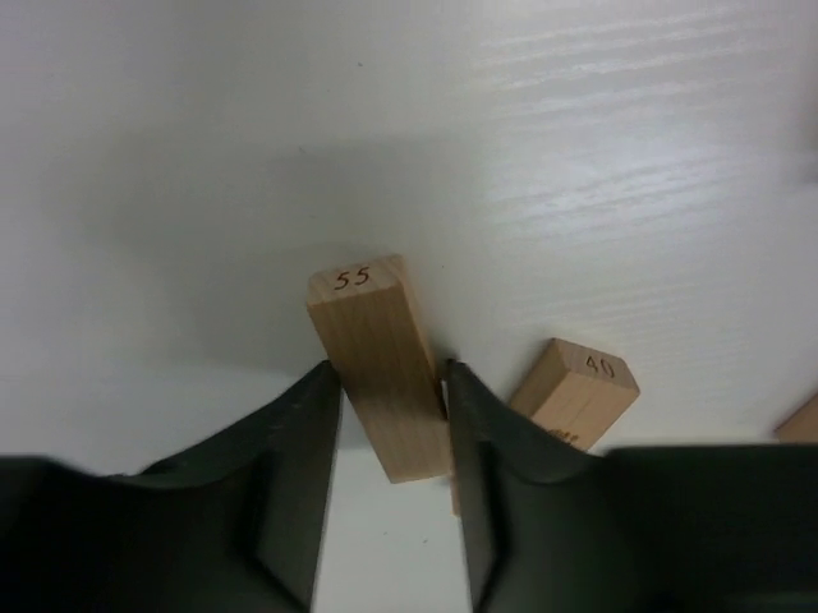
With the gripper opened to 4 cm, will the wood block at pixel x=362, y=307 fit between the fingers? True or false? true
